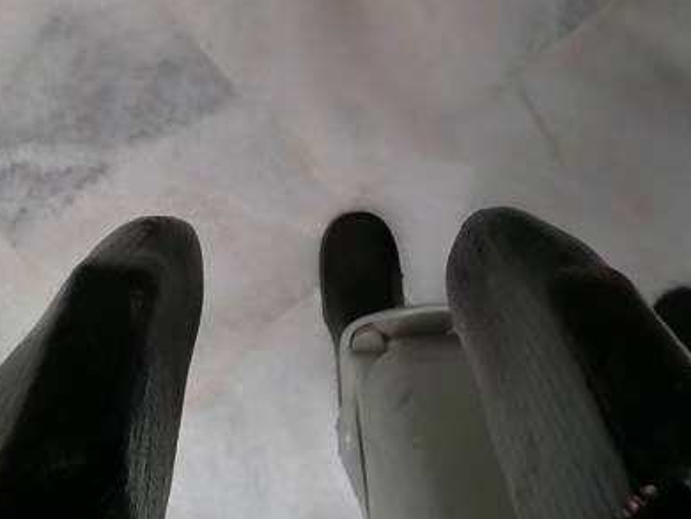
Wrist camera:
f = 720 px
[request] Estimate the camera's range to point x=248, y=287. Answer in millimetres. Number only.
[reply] 655
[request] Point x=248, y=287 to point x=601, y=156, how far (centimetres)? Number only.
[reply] 33.9
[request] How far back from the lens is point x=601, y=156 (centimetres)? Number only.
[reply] 66.8
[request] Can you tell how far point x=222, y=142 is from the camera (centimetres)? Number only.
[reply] 64.2
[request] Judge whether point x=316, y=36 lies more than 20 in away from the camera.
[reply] yep
